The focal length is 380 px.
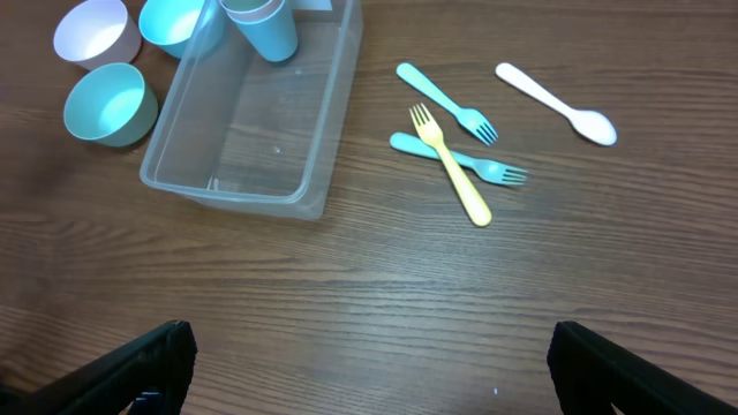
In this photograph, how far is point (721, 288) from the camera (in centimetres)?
34.8

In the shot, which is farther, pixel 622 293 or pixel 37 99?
pixel 37 99

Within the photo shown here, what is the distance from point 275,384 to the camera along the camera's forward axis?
390 mm

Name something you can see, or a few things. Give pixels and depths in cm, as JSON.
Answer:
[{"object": "yellow fork", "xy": [449, 165], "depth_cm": 41.8}]

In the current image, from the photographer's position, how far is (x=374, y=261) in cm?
41.4

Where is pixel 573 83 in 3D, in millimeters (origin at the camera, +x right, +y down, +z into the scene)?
(247, -145, 441)

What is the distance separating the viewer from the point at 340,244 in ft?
1.400

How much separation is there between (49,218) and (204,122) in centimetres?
27.0

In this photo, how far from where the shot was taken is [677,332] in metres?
0.343

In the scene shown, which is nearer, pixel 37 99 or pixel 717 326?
pixel 717 326

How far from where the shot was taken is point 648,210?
0.381m

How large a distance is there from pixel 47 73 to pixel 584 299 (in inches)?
32.75

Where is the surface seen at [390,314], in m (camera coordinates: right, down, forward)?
(0.026, 0.114, 0.393)

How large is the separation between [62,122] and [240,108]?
293mm

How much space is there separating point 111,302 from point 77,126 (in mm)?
249

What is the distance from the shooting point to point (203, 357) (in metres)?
0.411

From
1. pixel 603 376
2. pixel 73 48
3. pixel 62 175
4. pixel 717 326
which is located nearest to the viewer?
pixel 603 376

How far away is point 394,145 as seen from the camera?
1.468 ft
